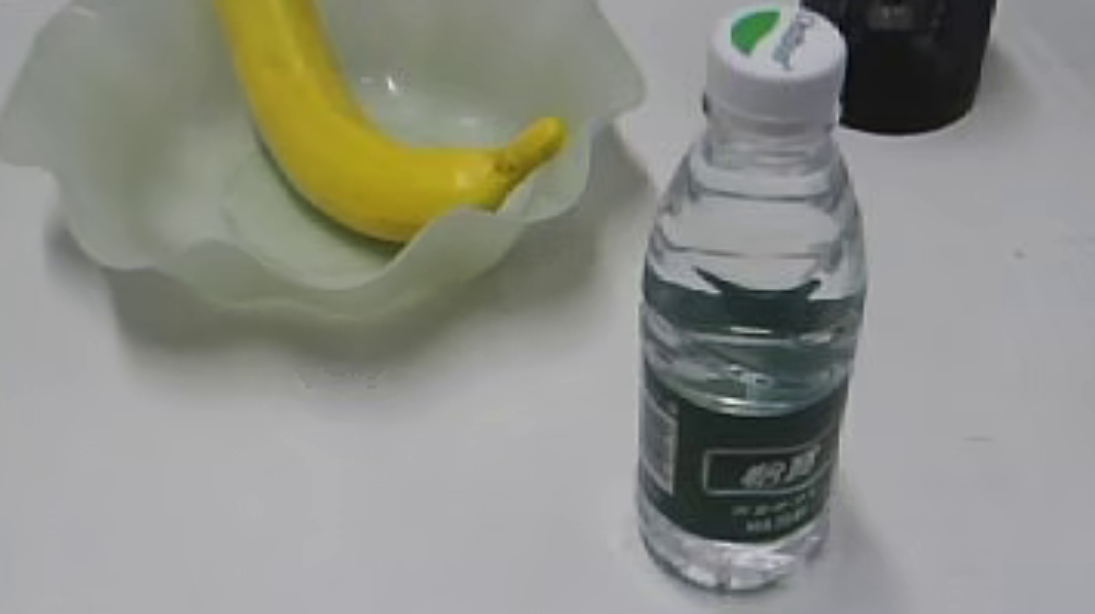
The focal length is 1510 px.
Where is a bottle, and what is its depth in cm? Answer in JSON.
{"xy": [754, 325], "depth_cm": 37.4}
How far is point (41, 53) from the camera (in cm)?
53.1
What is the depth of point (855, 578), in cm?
45.5
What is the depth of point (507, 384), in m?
0.51
